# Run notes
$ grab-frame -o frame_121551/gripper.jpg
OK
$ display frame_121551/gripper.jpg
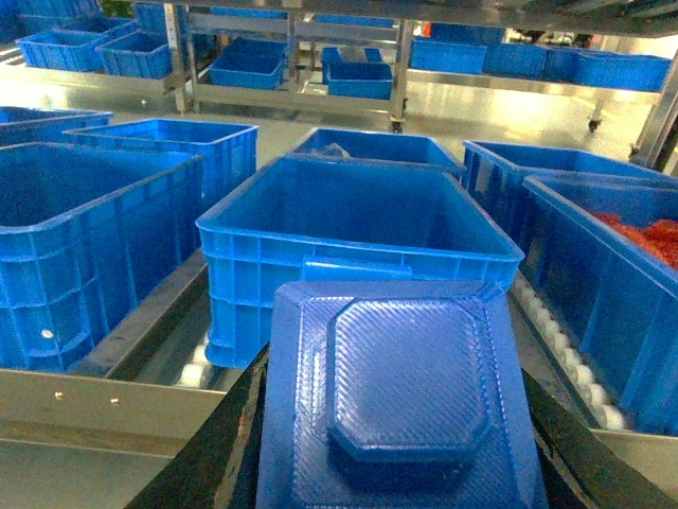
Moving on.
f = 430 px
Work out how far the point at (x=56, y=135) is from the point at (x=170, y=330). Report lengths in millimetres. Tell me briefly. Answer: Just about 747 millimetres.
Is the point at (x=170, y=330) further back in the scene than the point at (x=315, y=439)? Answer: yes
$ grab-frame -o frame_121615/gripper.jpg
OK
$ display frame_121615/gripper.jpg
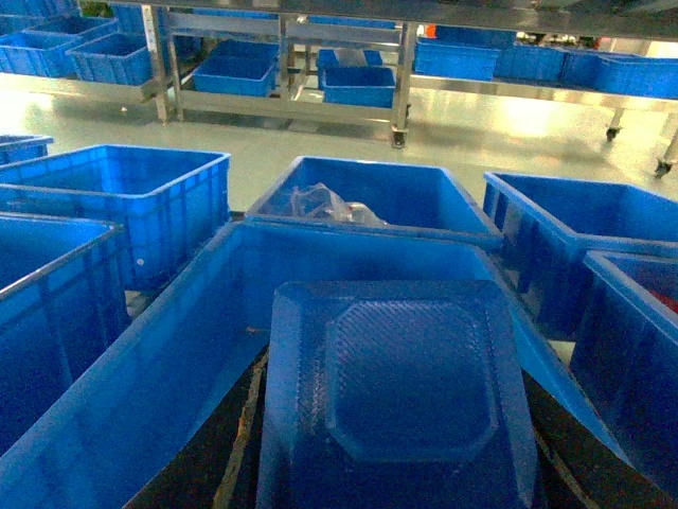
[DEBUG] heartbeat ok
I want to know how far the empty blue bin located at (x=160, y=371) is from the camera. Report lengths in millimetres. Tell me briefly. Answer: Its depth is about 344 millimetres.
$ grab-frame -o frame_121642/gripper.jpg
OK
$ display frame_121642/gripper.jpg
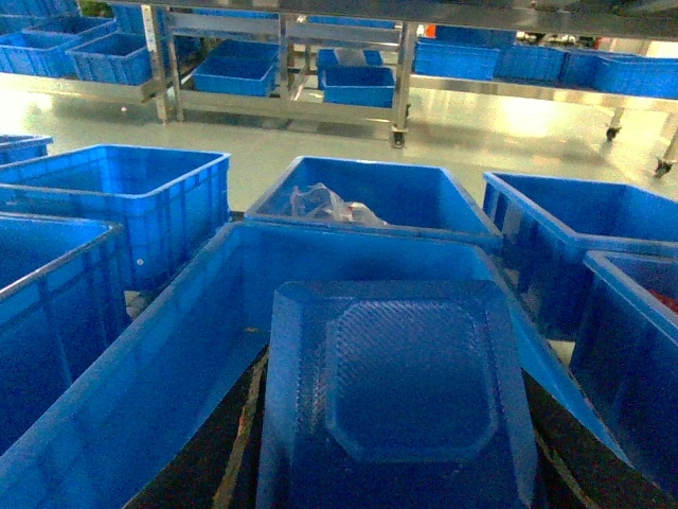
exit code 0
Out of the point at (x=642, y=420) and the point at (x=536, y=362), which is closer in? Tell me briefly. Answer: The point at (x=536, y=362) is nearer.
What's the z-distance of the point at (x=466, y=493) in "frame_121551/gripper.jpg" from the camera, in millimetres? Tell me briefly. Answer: The depth is 62 millimetres.
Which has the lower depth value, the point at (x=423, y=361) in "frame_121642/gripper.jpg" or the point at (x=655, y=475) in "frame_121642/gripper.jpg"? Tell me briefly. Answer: That would be the point at (x=423, y=361) in "frame_121642/gripper.jpg".
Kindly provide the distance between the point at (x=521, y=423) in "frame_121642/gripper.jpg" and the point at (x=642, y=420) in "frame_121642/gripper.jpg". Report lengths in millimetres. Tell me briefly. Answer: Around 467 millimetres.
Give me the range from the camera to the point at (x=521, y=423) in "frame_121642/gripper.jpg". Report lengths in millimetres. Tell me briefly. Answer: Estimated at 68 millimetres.
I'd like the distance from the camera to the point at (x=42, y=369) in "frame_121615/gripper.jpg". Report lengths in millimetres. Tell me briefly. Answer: 399 millimetres or so.
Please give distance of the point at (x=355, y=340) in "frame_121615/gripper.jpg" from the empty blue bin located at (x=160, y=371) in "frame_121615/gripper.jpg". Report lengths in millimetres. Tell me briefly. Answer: About 323 millimetres, straight-line.
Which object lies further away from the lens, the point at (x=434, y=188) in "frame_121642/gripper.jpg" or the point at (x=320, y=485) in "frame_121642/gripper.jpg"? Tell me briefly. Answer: The point at (x=434, y=188) in "frame_121642/gripper.jpg" is the more distant one.
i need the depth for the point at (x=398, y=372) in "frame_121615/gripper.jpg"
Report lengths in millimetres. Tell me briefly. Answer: It's roughly 67 millimetres from the lens.
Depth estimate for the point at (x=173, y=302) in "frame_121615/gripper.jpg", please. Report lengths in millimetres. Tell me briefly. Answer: Its depth is about 360 millimetres.
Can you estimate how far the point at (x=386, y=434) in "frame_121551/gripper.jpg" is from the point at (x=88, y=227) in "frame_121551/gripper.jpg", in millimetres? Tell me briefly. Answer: That's roughly 473 millimetres.
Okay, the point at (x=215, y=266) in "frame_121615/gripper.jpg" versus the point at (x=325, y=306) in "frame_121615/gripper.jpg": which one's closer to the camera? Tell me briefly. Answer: The point at (x=325, y=306) in "frame_121615/gripper.jpg" is nearer the lens.
